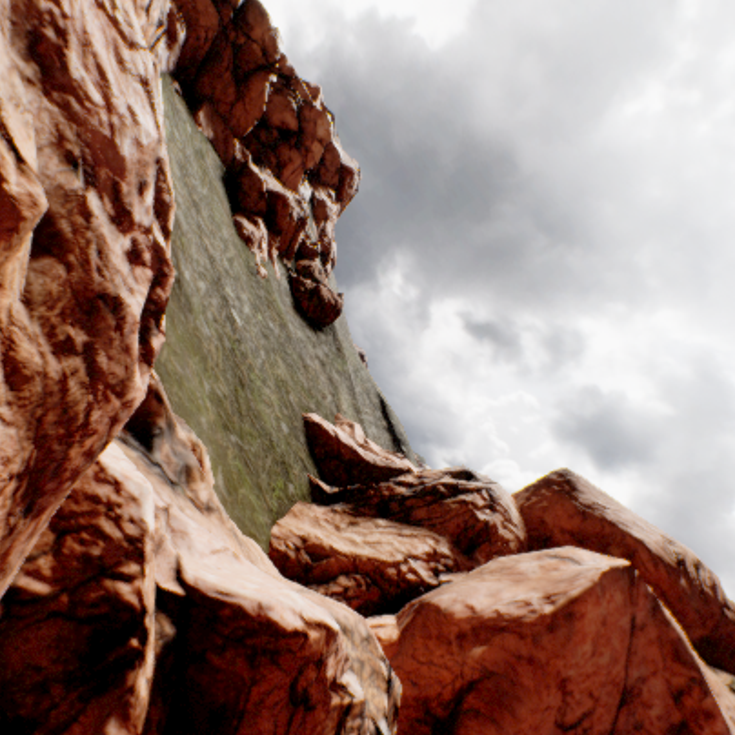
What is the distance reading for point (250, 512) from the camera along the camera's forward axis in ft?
100

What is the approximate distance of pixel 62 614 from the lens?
749 cm

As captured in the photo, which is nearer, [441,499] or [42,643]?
[42,643]

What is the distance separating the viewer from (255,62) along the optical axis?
53.8 m

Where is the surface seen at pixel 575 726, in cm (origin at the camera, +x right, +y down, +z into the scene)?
(759, 1322, 2128)

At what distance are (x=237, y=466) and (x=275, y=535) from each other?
4.34m

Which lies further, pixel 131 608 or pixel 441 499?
pixel 441 499

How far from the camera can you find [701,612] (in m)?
34.8

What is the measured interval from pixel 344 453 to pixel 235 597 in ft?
116

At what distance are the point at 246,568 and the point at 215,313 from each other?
26.4 metres

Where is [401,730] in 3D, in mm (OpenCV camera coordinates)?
(1038, 11720, 18450)

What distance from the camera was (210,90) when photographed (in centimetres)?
5108

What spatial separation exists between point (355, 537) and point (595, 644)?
1518 centimetres

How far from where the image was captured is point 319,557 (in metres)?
30.8

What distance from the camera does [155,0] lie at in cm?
2987

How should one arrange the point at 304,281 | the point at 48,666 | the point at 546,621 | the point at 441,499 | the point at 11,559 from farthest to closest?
the point at 304,281
the point at 441,499
the point at 546,621
the point at 48,666
the point at 11,559

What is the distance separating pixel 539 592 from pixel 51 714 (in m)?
18.7

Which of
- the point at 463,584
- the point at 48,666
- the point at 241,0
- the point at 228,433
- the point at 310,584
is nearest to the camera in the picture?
the point at 48,666

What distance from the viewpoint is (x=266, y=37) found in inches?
2094

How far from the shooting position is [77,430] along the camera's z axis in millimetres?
3866

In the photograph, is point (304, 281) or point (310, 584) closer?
point (310, 584)

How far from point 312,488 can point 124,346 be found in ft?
120

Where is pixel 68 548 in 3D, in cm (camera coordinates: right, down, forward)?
(-422, 255, 792)
